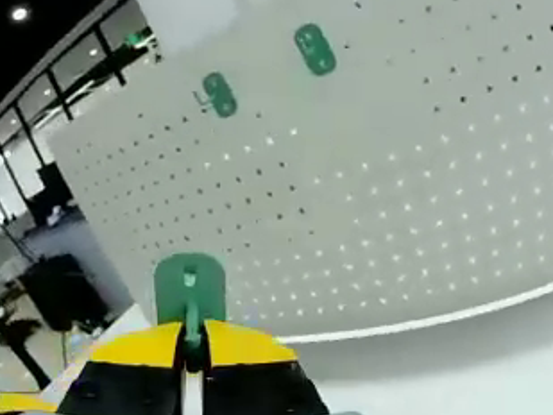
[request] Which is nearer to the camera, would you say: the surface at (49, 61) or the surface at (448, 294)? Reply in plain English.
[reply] Weighing the surface at (49, 61) against the surface at (448, 294) for camera distance, the nearer is the surface at (448, 294).
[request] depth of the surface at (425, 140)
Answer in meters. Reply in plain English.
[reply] The depth of the surface at (425, 140) is 0.307 metres.
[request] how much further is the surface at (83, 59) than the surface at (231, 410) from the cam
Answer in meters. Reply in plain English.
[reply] The additional distance from the camera to the surface at (83, 59), beyond the surface at (231, 410), is 3.629 metres.
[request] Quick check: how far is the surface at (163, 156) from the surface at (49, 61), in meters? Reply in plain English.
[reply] The vector from the surface at (163, 156) to the surface at (49, 61) has a length of 4.688 metres.
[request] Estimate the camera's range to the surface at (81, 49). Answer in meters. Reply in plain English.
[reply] The camera depth at the surface at (81, 49) is 3.633 metres.
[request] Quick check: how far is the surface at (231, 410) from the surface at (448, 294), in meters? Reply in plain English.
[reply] A straight line from the surface at (231, 410) to the surface at (448, 294) would be 0.363 metres long.
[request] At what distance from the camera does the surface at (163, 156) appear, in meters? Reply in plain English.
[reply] From the lens, the surface at (163, 156) is about 0.402 metres away.
